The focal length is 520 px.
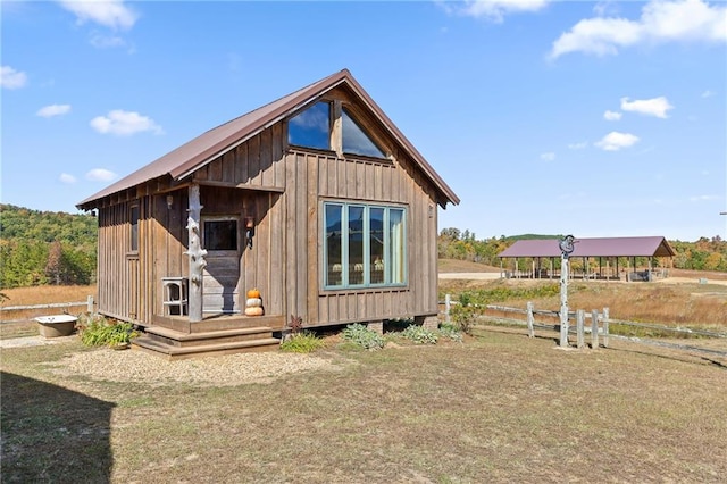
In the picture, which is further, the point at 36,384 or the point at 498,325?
the point at 498,325

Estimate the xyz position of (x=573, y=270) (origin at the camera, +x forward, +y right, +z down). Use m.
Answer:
(53.75, 21.62, 2.99)

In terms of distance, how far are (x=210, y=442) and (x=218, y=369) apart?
3.54 m

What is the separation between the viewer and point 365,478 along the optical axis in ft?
15.2

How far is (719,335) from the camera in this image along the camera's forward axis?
1115cm

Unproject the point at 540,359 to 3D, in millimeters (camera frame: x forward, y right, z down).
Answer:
(10938, 3707, 2467)

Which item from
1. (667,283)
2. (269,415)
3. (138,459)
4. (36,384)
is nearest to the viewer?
(138,459)

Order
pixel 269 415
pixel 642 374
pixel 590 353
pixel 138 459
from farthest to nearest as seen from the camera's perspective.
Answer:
1. pixel 590 353
2. pixel 642 374
3. pixel 269 415
4. pixel 138 459

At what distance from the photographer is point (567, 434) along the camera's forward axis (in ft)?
20.1

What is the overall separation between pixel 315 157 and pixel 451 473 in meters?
8.17

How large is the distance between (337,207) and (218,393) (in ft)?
18.5

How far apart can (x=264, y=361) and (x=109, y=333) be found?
418 centimetres

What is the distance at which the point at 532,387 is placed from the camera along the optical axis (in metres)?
8.35

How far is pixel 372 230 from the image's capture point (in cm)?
1254

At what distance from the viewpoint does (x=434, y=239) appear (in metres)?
14.0

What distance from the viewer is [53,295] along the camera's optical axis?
2302cm

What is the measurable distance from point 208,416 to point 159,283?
590 centimetres

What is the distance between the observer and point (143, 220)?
11.8 m

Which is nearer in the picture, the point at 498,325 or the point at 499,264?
the point at 498,325

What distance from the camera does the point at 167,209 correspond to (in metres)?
11.7

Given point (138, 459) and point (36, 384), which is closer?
point (138, 459)

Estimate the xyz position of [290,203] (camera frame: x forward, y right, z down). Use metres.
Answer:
(11.23, -1.58, -0.82)

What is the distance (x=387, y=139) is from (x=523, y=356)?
19.8ft
